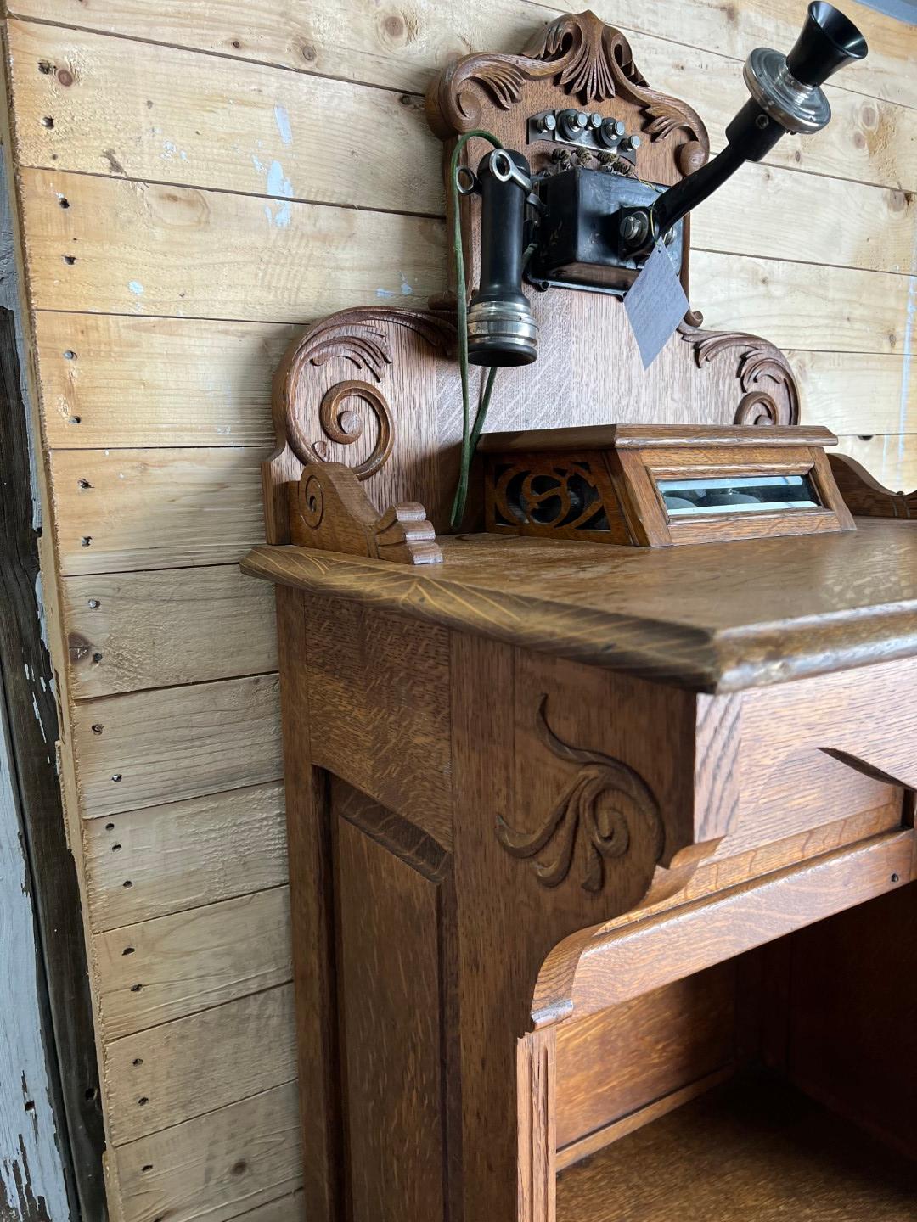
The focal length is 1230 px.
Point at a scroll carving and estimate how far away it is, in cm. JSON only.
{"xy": [576, 74], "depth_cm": 88.7}
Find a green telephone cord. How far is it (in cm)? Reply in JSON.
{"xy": [464, 333], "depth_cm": 82.1}
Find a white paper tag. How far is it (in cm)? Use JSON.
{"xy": [655, 305], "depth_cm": 90.7}
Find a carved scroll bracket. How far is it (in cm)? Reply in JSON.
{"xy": [353, 407], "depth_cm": 83.1}
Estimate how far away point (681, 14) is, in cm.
97.2
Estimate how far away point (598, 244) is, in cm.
87.0
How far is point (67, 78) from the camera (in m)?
0.751
